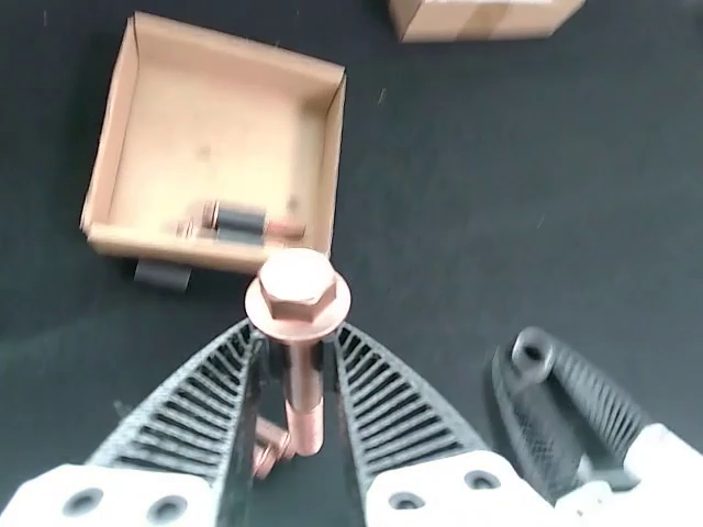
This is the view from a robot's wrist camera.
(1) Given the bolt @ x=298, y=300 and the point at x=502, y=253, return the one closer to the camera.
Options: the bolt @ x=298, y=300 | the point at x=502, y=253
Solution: the bolt @ x=298, y=300
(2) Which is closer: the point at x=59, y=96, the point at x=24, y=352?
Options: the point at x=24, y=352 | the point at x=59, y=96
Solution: the point at x=24, y=352
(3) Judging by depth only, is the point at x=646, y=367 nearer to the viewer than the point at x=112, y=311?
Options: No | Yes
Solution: No
